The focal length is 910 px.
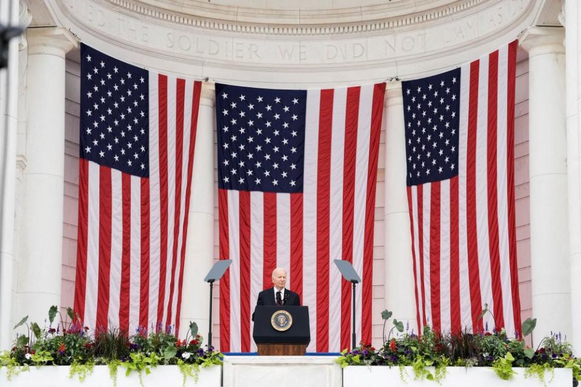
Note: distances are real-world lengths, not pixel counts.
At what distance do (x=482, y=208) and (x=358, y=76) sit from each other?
530 cm

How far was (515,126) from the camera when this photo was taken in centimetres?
2211

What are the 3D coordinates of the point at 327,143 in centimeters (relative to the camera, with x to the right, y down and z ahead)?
(96, -129, 2347)

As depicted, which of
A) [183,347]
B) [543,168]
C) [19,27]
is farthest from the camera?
[543,168]

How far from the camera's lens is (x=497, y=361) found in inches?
522

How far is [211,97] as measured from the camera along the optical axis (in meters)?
23.8

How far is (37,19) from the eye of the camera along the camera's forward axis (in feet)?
64.4

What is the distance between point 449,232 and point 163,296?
698 cm

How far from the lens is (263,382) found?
1374 cm

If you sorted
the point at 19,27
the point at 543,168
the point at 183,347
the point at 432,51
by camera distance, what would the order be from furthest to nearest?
the point at 432,51
the point at 543,168
the point at 183,347
the point at 19,27

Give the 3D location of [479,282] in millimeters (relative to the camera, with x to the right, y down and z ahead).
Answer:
(4317, 2034, 20672)

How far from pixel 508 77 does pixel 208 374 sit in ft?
35.7

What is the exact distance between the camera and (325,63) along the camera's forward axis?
24172 millimetres

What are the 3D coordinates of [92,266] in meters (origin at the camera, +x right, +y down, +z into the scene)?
(-4.49, 1.66, 20.53)

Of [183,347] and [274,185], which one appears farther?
[274,185]

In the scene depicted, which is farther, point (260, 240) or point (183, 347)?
point (260, 240)

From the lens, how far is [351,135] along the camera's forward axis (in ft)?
76.6

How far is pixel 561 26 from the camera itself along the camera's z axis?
20.0 m

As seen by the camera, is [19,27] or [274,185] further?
[274,185]

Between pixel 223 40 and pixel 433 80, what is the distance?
5.69 metres

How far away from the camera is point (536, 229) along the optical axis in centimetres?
1939

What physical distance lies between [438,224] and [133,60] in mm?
8671

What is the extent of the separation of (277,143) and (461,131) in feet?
15.7
